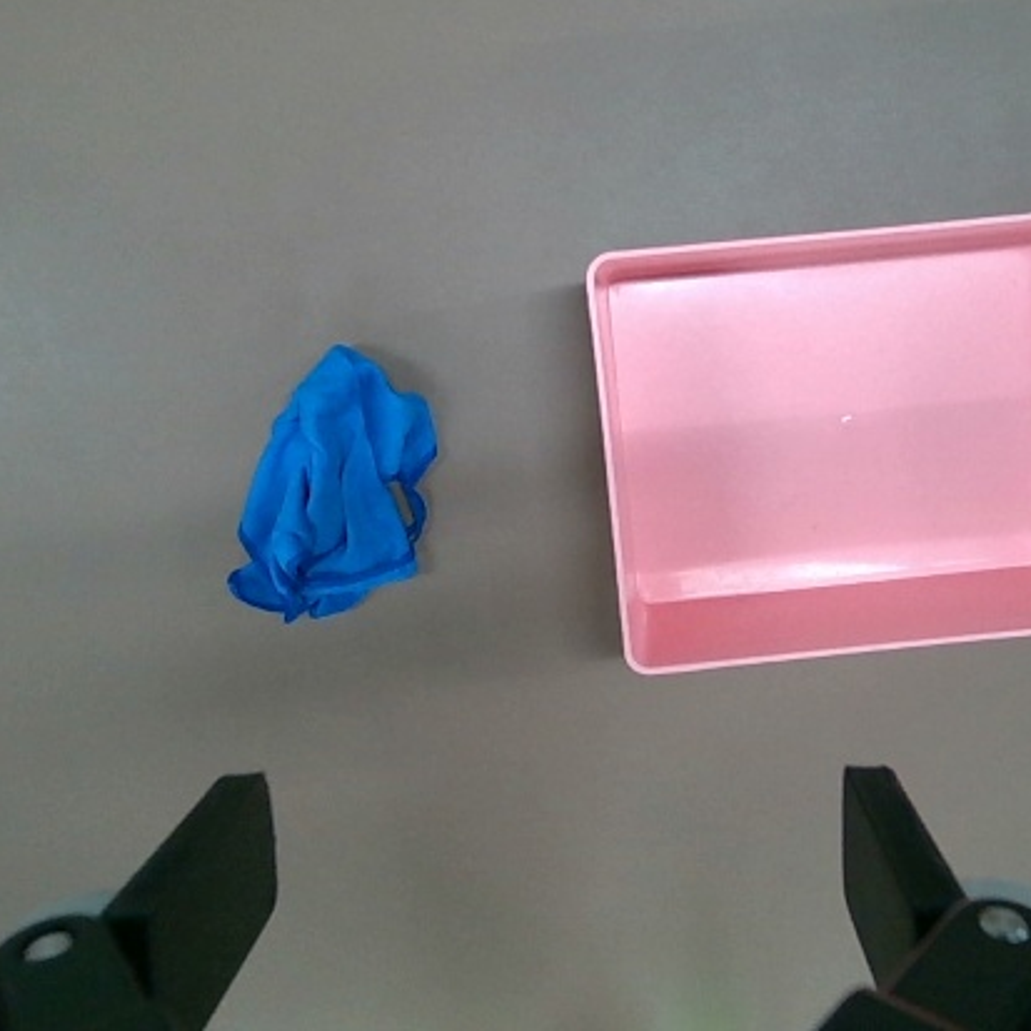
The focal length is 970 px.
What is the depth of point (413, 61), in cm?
59.2
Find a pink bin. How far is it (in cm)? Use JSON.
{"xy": [892, 438], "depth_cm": 62.9}
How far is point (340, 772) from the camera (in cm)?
65.8
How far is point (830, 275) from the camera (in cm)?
61.5
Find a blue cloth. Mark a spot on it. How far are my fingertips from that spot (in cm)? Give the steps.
Where the fingertips would meet: pixel (559, 787), depth ≈ 16.4 cm
Blue cloth: pixel (325, 532), depth ≈ 59.2 cm
Forward = object depth - fingertip depth = 59.2 - 16.4 = 42.8 cm
Right of the fingertips ≈ -17.1 cm
Down from the fingertips ≈ 0.0 cm
Distance = √(forward² + right² + down²) = √(42.8² + (-17.1)² + 0.0²) = 46.1 cm
